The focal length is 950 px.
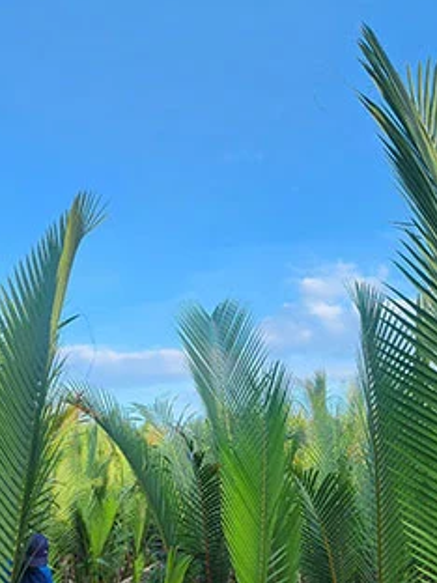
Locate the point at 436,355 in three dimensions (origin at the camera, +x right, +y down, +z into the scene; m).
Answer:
(0.64, 0.19, 2.77)

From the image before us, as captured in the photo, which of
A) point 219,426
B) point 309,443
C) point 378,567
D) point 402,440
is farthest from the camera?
point 309,443

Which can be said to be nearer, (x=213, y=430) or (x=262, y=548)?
(x=262, y=548)

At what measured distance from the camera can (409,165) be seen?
111 inches

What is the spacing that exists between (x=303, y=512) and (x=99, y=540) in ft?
13.0

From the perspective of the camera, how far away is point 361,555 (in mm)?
4777

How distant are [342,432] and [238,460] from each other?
276 centimetres

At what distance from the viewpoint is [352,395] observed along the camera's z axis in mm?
7404

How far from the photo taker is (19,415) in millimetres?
3218

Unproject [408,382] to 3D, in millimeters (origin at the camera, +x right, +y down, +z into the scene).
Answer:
(574, 274, 2844)

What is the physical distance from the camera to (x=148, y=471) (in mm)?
5914

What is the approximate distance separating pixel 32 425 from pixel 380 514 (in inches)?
74.2

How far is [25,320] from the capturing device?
11.0ft

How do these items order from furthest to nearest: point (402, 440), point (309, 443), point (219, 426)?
point (309, 443)
point (219, 426)
point (402, 440)

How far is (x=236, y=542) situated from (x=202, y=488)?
4.29 ft

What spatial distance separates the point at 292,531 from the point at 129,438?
1731 millimetres

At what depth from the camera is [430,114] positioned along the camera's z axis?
2.81 m

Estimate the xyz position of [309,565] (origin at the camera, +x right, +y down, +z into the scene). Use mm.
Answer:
(501, 1513, 5107)

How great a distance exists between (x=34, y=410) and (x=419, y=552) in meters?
1.35

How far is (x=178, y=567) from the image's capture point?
5341mm

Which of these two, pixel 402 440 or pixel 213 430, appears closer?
pixel 402 440

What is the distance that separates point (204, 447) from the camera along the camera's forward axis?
6.73 metres
